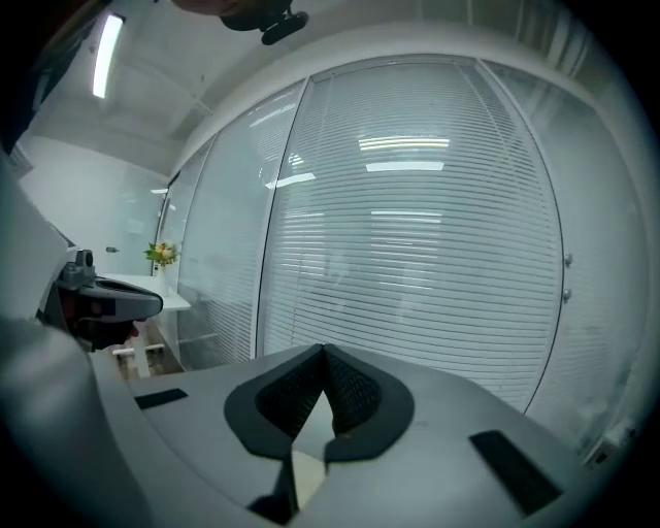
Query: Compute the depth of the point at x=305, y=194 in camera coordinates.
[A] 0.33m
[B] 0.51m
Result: B
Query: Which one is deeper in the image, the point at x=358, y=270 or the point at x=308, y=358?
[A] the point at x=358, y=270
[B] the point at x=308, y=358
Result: A
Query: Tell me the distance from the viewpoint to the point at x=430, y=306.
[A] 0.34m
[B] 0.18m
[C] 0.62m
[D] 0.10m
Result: A
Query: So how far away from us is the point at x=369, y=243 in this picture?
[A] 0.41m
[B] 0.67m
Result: A
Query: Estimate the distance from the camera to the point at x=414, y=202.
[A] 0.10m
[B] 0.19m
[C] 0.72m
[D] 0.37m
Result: D
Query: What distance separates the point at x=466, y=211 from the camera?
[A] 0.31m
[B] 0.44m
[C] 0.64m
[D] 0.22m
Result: A
